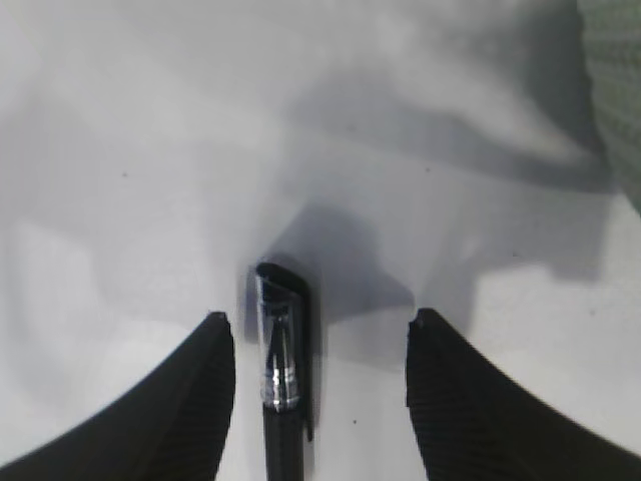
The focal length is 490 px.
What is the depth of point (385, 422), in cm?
13.2
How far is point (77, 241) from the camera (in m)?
0.129
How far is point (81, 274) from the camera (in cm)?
13.2
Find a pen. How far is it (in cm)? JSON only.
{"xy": [283, 293], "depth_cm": 11.7}
